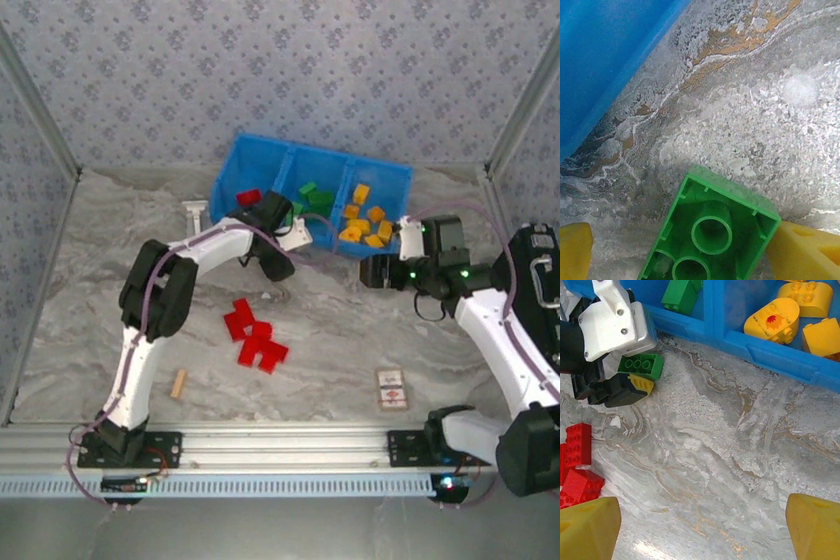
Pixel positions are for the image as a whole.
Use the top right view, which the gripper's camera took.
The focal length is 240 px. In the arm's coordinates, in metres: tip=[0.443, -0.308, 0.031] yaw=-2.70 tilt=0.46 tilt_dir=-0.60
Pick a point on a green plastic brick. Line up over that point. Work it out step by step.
Green plastic brick: at (710, 234)
Going straight down, the gripper lands at: (677, 235)
Error right in the picture ≈ 0.013 m
Error up in the picture ≈ 0.002 m
Picture right, in the arm's axes = (cos(yaw), sin(yaw)) = (cos(-2.70), sin(-2.70)) = (-0.904, -0.427)
Picture up, in the arm's axes = (-sin(yaw), cos(yaw)) = (0.427, -0.904)
Move = error right × picture right + error up × picture up = 0.013 × (-0.904, -0.427) + 0.002 × (0.427, -0.904) = (-0.011, -0.007) m
Target = tip + move = (0.443, -0.308) + (-0.011, -0.007) = (0.432, -0.315) m
Distance to move = √((-0.011)² + (-0.007)²) = 0.013 m
Lined up already (within 0.02 m)? 0.013 < 0.02, so yes
